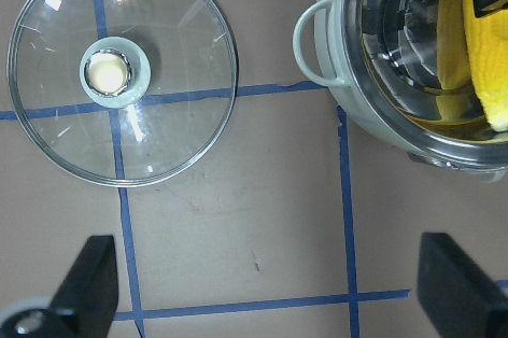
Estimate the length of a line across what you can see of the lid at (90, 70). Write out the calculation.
Real size ≈ 23.9 cm
Opposite edges: (8, 70), (237, 70)
Size in pixels = 237 - 8 = 229 px
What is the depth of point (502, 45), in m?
0.41
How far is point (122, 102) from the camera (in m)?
0.48
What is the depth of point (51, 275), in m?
0.55
